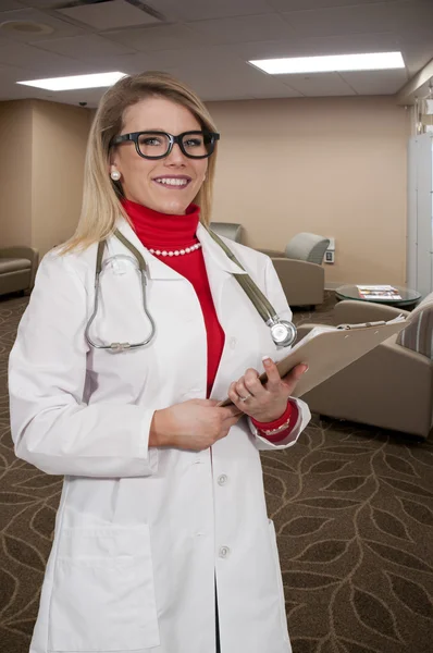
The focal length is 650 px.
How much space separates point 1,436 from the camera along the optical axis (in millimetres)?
4461

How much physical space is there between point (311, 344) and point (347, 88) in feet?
29.0

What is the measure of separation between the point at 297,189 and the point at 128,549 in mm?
9880

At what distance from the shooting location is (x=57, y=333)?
1.25 meters

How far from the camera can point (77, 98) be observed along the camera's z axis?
33.4ft

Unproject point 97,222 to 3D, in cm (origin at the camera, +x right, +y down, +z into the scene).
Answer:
(-25, -22, 139)

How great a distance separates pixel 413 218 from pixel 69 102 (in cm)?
589

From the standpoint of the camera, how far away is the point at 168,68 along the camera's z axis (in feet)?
24.3

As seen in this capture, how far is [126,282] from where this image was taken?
4.39ft

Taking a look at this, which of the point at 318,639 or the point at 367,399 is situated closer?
the point at 318,639

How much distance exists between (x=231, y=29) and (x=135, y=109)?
4772 millimetres

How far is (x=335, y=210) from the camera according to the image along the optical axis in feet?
34.2

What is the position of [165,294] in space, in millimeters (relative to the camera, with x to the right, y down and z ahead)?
(-107, -68, 1372)

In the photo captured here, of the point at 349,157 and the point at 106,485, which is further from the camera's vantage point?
the point at 349,157

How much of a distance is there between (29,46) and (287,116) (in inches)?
204

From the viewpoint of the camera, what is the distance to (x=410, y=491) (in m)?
3.75

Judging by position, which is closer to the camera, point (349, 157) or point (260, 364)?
point (260, 364)

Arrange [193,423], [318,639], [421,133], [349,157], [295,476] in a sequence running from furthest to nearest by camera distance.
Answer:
[349,157] > [421,133] > [295,476] > [318,639] > [193,423]

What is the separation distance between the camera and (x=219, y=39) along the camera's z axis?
6.05m

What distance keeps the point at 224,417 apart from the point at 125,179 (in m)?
0.57

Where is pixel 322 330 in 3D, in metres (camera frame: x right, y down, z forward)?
(0.19, 0.01, 1.18)

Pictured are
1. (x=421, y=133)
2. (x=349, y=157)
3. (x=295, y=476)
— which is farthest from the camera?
(x=349, y=157)

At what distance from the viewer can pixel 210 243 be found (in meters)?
1.54
